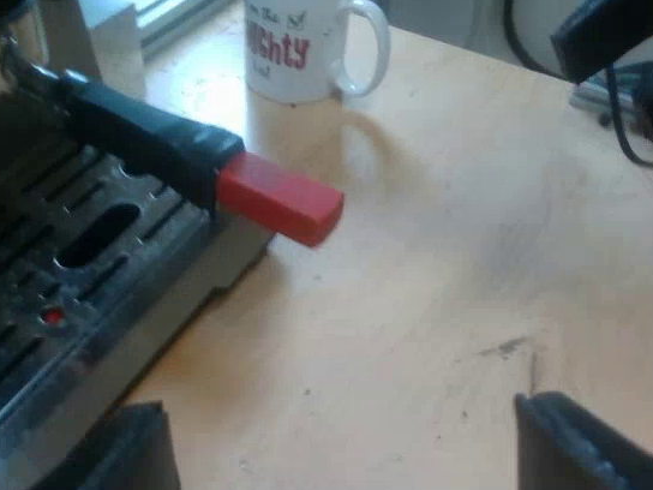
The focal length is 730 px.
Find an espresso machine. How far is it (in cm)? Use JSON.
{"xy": [77, 258], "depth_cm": 37.5}
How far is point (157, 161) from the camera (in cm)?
28.4
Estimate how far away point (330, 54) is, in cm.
55.5
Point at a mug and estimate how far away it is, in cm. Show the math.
Pixel: (295, 13)
Endpoints: (246, 40), (389, 40)
Span in pixels = 389 - 246 = 143 px
Real span ≈ 10.9 cm
Distance from the camera = focal length * real span / span in pixels = 730 * 10.9 / 143 = 55.6 cm
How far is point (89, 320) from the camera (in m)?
0.344
